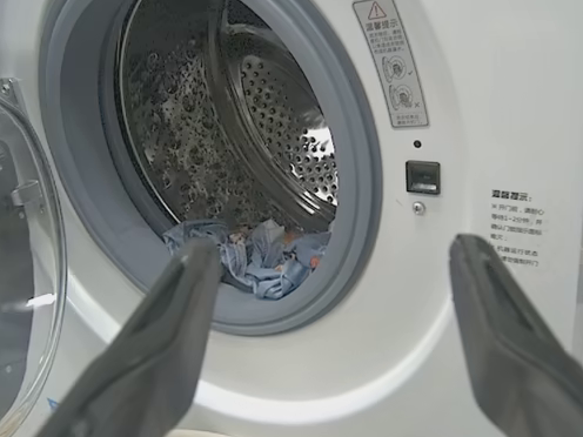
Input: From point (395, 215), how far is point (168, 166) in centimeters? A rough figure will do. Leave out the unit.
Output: 34
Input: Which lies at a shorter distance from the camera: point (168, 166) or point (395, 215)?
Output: point (395, 215)
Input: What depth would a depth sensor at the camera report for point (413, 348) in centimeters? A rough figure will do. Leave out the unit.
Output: 43
